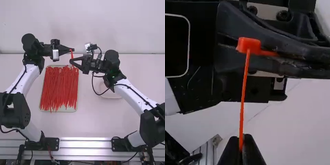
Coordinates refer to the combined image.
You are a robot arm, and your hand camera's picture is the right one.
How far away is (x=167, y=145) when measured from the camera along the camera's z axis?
2.03 metres

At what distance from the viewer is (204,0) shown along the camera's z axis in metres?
0.18

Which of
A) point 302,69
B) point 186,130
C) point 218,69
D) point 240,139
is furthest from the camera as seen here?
point 186,130

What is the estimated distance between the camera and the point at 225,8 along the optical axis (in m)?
0.11

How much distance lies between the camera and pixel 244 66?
94mm

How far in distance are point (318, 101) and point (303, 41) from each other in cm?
63.4

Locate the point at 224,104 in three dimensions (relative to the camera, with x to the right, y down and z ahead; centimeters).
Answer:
(-9.6, 9.1, 80.1)

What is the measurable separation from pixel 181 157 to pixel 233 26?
2.31 meters

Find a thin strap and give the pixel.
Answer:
[243,98]

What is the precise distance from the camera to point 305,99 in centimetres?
72.0

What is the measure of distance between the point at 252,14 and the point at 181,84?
0.14 metres

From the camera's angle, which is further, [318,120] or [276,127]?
[276,127]

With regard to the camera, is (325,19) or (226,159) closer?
(226,159)

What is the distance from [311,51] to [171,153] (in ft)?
7.63

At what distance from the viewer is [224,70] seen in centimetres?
11.6

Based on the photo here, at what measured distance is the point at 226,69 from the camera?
0.11 meters

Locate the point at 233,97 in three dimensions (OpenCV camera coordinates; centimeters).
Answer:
(-1.1, 1.2, 14.3)

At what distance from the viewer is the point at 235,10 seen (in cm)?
10.4
